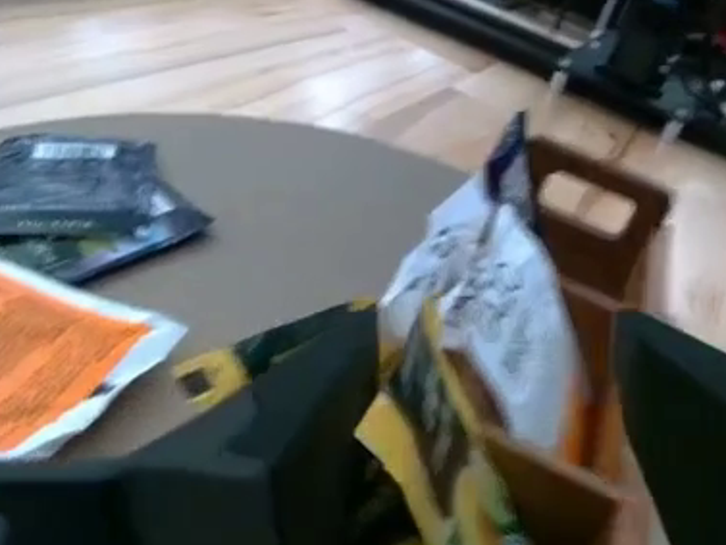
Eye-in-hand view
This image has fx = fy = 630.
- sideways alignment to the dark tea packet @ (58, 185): Left 16.6 cm.
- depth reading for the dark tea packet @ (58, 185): 25.1 cm.
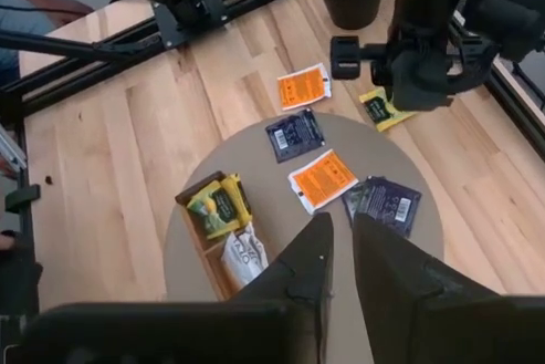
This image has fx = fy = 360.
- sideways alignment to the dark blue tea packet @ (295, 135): Left 3.4 cm.
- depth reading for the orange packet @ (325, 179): 50.1 cm.
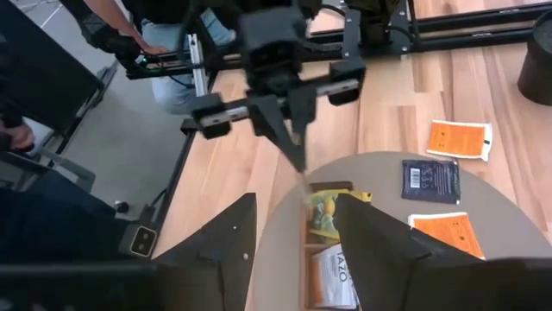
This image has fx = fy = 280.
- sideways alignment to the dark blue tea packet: Right 22.0 cm.
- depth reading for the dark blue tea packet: 41.0 cm.
